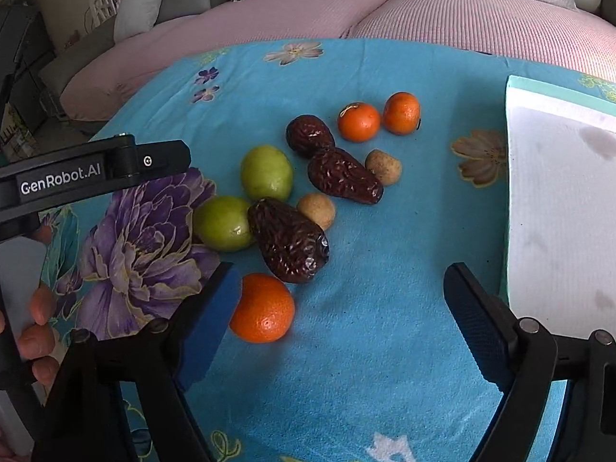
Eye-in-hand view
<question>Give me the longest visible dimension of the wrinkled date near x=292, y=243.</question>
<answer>Somewhere around 0.054 m.</answer>
